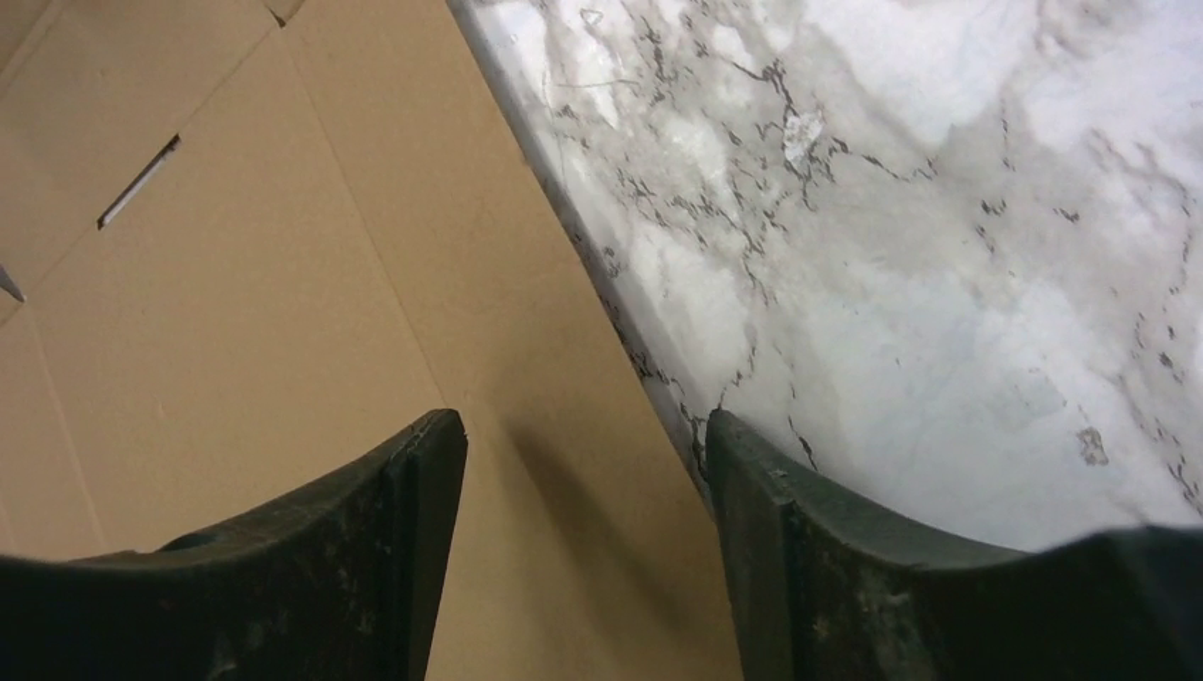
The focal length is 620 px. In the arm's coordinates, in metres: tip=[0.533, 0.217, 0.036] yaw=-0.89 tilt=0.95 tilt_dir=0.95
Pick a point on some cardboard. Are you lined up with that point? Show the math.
Cardboard: pixel (328, 284)
Going straight down, the gripper lands at: (606, 416)
Error right in the picture ~ -0.095 m
Error up in the picture ~ 0.041 m
Picture right, in the arm's axes = (cos(yaw), sin(yaw)) = (cos(-0.89), sin(-0.89)) = (0.629, -0.777)
Picture up, in the arm's axes = (-sin(yaw), cos(yaw)) = (0.777, 0.629)
Move = error right * picture right + error up * picture up = -0.095 * (0.629, -0.777) + 0.041 * (0.777, 0.629) = (-0.028, 0.100) m
Target = tip + move = (0.533, 0.217) + (-0.028, 0.100) = (0.505, 0.317) m
Length of the move = sqrt((-0.028)**2 + 0.100**2) = 0.104 m
Lined up (within 0.02 m)? 0.104 >= 0.02, so no
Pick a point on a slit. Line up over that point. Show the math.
Slit: pixel (165, 152)
Going straight down, the gripper lands at: (606, 416)
Error right in the picture ~ -0.176 m
Error up in the picture ~ 0.096 m
Picture right, in the arm's axes = (cos(yaw), sin(yaw)) = (cos(-0.89), sin(-0.89)) = (0.629, -0.777)
Picture up, in the arm's axes = (-sin(yaw), cos(yaw)) = (0.777, 0.629)
Move = error right * picture right + error up * picture up = -0.176 * (0.629, -0.777) + 0.096 * (0.777, 0.629) = (-0.036, 0.197) m
Target = tip + move = (0.533, 0.217) + (-0.036, 0.197) = (0.497, 0.414) m
Length of the move = sqrt((-0.036)**2 + 0.197**2) = 0.200 m
Already lined up (within 0.02 m)? 0.200 >= 0.02, so no
